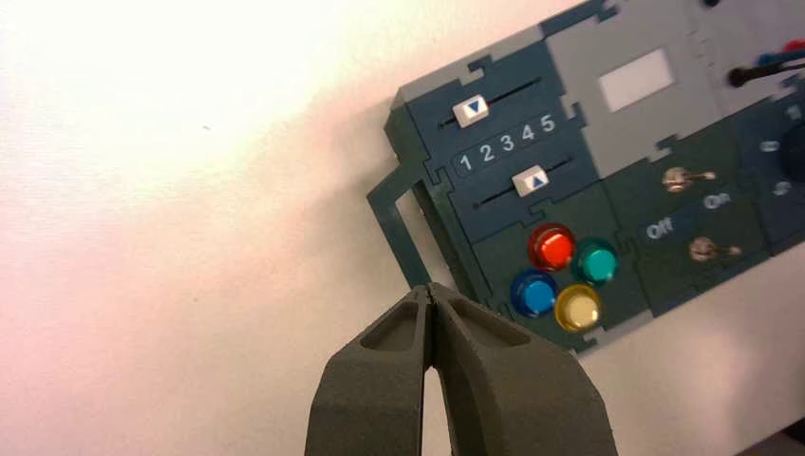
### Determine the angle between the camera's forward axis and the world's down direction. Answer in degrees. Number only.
9

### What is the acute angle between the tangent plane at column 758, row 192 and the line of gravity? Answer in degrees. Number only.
90

